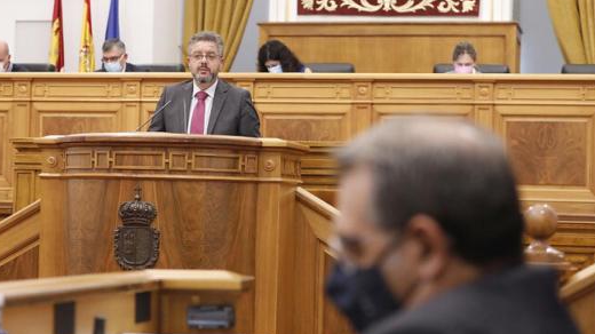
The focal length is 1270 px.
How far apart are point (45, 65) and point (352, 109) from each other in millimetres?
2791

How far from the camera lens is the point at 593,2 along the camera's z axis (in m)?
12.5

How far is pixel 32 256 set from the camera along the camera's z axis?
21.1 ft

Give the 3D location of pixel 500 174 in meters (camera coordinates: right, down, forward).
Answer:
(0.23, 0.01, 1.42)

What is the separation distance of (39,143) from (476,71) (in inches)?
173

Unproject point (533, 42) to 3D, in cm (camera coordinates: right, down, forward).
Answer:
(251, -132, 1352)

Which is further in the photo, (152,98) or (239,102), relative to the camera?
(152,98)

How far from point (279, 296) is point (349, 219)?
4158mm

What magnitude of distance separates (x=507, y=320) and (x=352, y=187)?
238 mm

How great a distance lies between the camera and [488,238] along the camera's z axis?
4.66 feet

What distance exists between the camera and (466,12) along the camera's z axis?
1214cm

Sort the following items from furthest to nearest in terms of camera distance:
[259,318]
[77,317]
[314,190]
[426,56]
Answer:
[426,56]
[314,190]
[259,318]
[77,317]

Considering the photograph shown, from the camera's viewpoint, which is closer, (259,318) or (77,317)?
(77,317)

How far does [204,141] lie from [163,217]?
1.22 feet

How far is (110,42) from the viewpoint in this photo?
385 inches

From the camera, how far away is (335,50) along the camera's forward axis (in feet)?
39.5

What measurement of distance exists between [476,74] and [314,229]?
9.37 feet

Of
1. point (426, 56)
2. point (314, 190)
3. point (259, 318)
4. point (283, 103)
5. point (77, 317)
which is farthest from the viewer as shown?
point (426, 56)

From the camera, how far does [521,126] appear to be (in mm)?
8354

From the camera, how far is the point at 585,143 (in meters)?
8.18

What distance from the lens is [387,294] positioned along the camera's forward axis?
147 centimetres

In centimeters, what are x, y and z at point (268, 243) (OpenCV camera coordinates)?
(-13, 33, 551)

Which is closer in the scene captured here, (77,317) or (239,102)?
(77,317)
